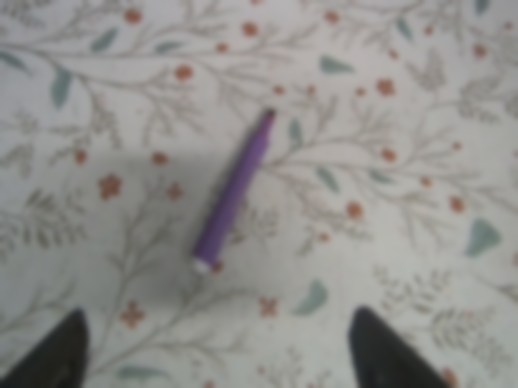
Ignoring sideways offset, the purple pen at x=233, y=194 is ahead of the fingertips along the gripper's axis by 11.1 cm.
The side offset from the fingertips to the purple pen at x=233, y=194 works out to 1.2 cm to the right.
